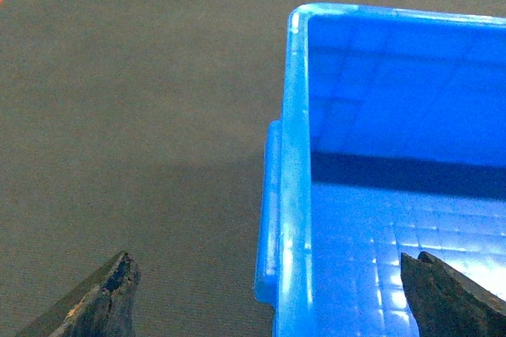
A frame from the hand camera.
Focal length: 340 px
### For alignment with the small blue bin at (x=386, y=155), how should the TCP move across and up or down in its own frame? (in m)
0.149 m to the right; 0.087 m down

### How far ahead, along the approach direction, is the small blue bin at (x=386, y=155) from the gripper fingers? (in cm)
26.6 cm

